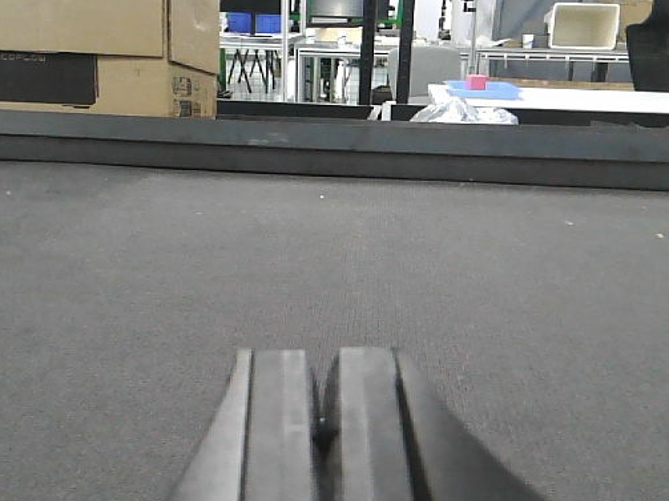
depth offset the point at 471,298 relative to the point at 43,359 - 112 millimetres
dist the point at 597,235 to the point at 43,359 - 578 millimetres
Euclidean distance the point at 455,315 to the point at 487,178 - 453 millimetres
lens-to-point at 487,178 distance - 950 millimetres
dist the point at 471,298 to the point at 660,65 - 2580 millimetres
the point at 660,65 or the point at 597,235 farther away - the point at 660,65
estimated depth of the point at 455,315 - 543 millimetres
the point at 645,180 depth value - 945 millimetres
